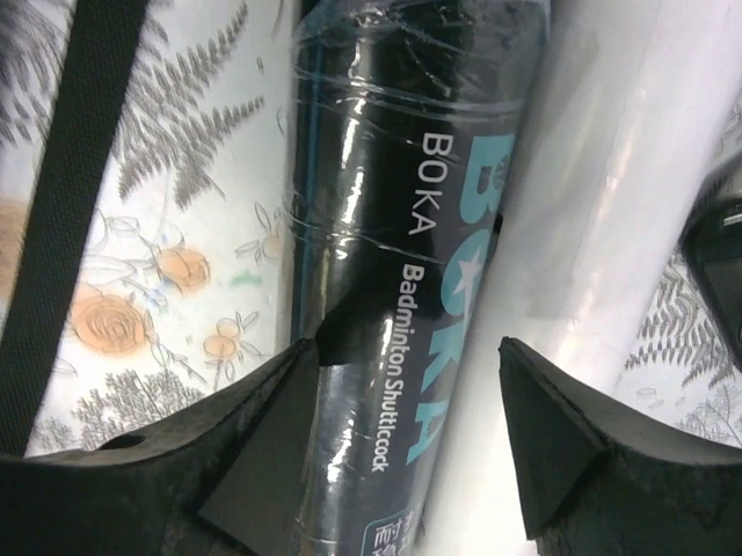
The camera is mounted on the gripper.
Straight-line range from the fingertips to the black strap at [68, 167]: 12.9 cm.
The left-right offset of the white tube at [646, 66] with respect to the end effector is 6.0 cm to the right.
The white tube at [646, 66] lies ahead of the gripper tips, along the gripper axis, by 4.1 cm.
